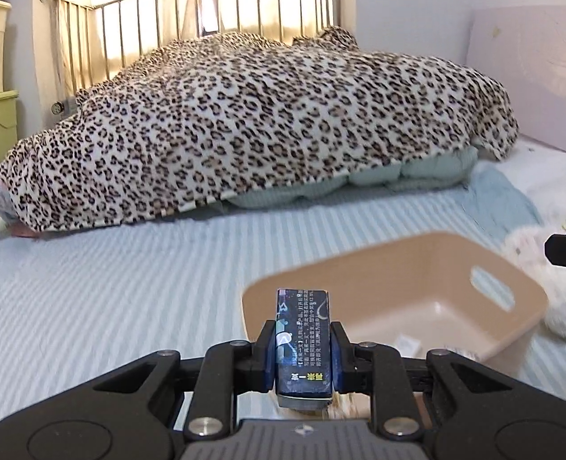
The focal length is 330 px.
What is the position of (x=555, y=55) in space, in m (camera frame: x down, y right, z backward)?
(-0.621, 0.905, -0.730)

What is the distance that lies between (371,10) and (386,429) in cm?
150.1

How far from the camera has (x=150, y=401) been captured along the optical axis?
6.7 cm

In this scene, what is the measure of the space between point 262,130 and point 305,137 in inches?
3.66

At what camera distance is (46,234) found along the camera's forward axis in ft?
2.510

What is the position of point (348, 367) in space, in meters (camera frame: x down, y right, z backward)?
(0.042, 0.019, -0.093)

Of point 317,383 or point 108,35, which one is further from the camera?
point 108,35

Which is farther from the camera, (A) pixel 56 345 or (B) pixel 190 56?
(B) pixel 190 56

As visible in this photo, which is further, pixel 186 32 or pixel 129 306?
pixel 186 32

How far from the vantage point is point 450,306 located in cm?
41.6

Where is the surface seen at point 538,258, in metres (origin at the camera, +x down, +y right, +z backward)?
(0.035, 0.365, -0.375)

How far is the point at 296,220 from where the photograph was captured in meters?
0.720

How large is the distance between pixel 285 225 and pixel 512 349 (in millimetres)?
522

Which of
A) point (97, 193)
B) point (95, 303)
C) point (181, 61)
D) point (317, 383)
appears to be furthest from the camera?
point (181, 61)

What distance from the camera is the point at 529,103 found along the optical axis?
91.0 centimetres

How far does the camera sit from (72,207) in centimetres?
71.2

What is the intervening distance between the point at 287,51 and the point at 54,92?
3.998ft

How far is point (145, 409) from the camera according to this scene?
2.41 inches

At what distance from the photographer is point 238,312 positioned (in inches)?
18.32

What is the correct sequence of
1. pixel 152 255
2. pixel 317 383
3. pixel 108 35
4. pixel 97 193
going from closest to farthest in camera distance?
pixel 317 383 < pixel 152 255 < pixel 97 193 < pixel 108 35

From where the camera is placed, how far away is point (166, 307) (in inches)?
18.75

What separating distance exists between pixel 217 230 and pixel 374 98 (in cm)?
45.1

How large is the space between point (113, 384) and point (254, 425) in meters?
0.044
